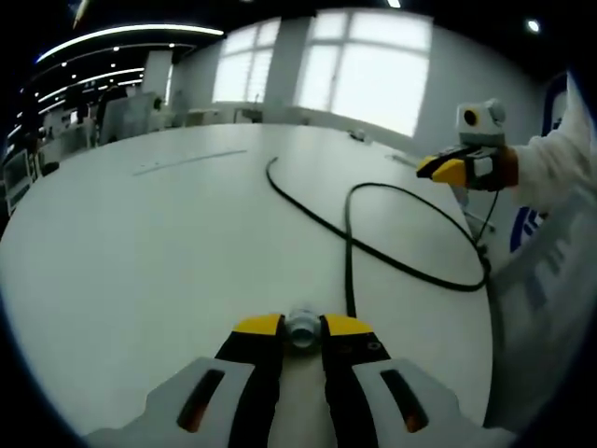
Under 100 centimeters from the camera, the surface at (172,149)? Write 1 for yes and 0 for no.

1

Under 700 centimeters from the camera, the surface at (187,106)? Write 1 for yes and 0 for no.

1

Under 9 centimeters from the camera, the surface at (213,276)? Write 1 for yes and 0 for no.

0

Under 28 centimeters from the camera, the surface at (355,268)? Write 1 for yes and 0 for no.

1

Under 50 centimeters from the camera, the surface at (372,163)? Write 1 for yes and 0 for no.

0

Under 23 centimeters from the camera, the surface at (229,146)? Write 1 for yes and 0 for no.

0

